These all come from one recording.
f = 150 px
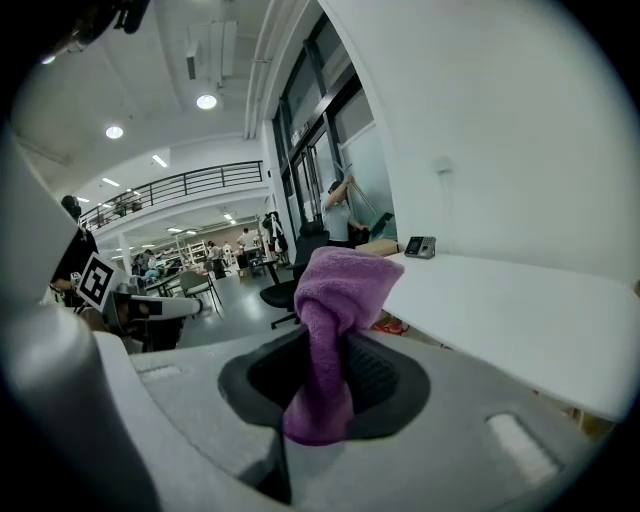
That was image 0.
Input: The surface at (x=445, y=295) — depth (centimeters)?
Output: 38.9
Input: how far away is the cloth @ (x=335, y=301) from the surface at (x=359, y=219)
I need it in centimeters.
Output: 193.6
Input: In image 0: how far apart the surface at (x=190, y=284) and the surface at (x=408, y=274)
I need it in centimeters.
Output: 278.5
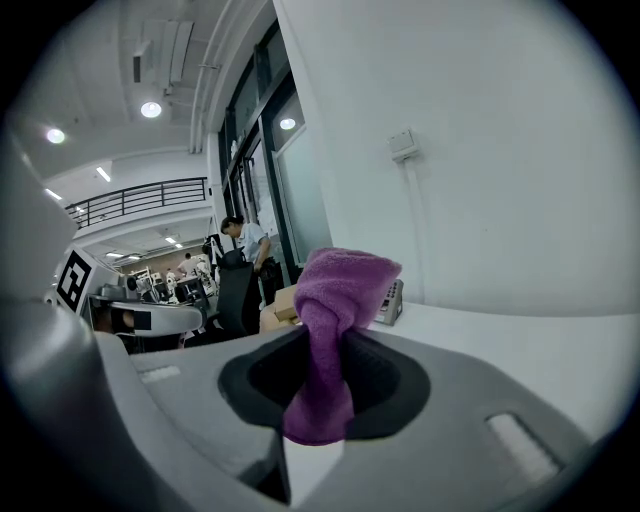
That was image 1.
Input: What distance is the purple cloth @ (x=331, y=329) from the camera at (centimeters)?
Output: 9.2
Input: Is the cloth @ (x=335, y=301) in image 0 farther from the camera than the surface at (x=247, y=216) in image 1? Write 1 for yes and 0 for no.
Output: 0
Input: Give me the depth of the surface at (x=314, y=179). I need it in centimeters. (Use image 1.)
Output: 116.9
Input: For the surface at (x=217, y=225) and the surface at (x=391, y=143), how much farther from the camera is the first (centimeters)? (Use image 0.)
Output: 371.8
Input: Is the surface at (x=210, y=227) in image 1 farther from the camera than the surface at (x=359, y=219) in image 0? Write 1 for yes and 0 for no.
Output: 1
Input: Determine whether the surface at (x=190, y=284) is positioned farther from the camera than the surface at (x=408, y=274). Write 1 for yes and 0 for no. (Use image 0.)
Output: 1
